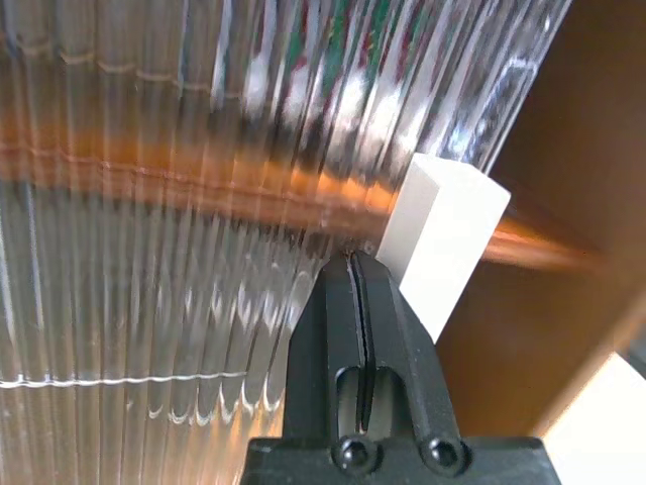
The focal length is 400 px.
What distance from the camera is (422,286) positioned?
9.3 cm

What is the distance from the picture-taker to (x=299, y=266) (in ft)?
0.38

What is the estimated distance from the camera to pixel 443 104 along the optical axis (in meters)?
0.11

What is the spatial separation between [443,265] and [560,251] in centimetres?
8.7

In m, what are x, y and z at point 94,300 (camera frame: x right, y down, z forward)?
(-0.069, 0.018, 0.122)

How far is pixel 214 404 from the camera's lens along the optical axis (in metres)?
0.15

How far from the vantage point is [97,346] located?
0.13 meters

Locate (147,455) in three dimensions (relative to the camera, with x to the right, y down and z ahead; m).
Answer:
(-0.065, 0.082, 0.152)

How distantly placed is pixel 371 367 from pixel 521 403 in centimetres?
13.8

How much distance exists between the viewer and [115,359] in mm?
135

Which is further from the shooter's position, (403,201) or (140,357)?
(140,357)

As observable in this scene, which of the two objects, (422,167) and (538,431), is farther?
(538,431)

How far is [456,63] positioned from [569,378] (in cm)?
12.7

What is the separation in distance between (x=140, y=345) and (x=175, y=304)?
0.02 m

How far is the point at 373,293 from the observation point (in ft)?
0.27

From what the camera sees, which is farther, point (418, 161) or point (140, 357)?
point (140, 357)

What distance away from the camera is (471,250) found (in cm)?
9.1

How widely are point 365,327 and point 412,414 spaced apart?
1.8 centimetres

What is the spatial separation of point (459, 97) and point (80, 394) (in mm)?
159

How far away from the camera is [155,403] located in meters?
0.14

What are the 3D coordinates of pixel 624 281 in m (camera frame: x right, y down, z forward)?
(0.106, 0.014, 0.136)
